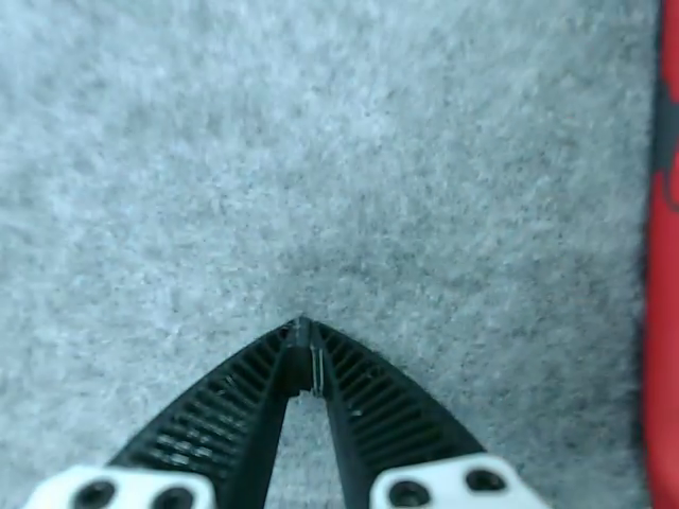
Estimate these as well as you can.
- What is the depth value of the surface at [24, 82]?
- Around 11.0 centimeters.
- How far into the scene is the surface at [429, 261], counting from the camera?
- 12.0 centimeters or so.
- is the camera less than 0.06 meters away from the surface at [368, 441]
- no
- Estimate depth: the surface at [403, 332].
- That's 12.2 centimeters.
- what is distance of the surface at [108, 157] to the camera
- About 11.3 centimeters from the camera.
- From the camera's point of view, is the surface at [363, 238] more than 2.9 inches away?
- yes
